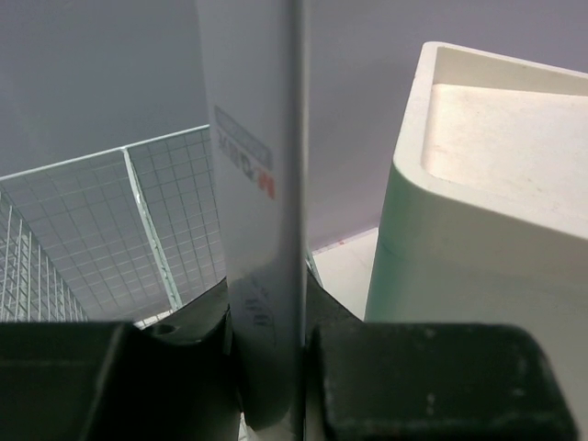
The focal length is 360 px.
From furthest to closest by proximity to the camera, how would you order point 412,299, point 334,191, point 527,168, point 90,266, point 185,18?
1. point 334,191
2. point 90,266
3. point 185,18
4. point 527,168
5. point 412,299

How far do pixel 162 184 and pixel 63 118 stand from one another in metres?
0.10

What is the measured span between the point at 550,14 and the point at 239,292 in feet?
2.05

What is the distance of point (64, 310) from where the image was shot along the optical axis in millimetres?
305

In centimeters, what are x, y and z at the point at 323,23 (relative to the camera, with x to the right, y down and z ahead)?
(3.6, -19.6, 35.0)

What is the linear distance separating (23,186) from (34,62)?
9.5 centimetres

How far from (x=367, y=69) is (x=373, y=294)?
276 millimetres

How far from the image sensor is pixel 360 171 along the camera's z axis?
0.49 metres

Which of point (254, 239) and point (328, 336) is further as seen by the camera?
point (254, 239)

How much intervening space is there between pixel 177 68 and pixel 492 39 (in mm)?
405

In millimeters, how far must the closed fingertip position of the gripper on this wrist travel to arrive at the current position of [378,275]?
97

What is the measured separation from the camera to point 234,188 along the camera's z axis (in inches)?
2.51

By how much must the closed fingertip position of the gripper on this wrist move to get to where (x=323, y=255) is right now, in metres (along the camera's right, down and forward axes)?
(0.059, 0.030, 0.376)

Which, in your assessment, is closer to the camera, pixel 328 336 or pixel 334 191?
pixel 328 336

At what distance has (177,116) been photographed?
1.103 feet

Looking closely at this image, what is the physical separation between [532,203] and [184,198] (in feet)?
0.90

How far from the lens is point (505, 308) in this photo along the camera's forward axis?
0.19 meters

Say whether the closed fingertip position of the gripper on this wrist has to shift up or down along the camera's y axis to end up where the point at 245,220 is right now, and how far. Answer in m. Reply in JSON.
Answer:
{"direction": "up", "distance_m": 0.017}

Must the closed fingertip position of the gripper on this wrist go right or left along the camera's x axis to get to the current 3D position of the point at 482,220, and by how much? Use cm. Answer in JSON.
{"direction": "right", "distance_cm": 9.4}

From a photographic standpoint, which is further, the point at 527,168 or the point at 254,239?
the point at 527,168

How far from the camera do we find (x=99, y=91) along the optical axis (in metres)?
0.29

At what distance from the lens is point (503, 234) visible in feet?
0.53

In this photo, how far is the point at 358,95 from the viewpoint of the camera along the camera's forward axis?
0.42 meters

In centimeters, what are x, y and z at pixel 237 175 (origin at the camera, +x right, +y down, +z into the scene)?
(-0.8, -0.8, 6.2)

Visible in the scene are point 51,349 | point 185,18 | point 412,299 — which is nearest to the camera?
point 51,349

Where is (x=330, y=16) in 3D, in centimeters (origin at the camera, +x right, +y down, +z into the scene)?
(4.2, -20.2, 34.8)

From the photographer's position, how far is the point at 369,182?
509mm
